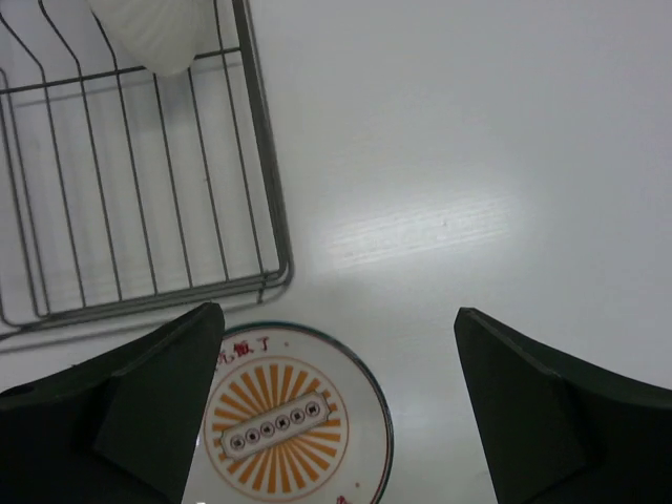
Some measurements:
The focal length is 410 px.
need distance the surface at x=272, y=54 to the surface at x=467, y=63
0.175 metres.

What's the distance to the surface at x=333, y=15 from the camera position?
0.368 metres.

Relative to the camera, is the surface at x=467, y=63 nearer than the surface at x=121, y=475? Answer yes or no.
No.

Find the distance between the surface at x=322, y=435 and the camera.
0.352 metres.

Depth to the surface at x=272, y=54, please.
0.367 metres.

